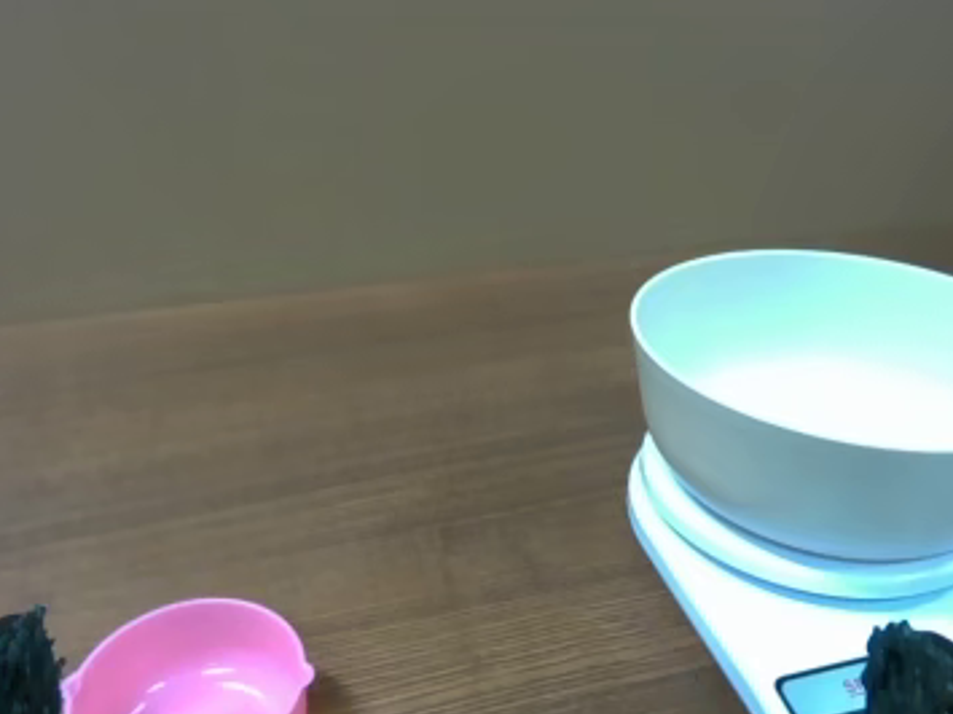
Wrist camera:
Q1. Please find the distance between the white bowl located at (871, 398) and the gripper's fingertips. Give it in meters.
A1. 0.350 m

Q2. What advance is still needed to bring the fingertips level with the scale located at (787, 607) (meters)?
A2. 0.171 m

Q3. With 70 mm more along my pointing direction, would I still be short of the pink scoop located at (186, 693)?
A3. Yep

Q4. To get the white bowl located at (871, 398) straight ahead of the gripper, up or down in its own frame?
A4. Down

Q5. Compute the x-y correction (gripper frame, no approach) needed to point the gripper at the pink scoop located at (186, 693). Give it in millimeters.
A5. 102 mm left, 165 mm down

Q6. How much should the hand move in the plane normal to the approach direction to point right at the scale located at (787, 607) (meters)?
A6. 0.110 m right, 0.146 m down

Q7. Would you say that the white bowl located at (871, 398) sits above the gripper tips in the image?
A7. Yep

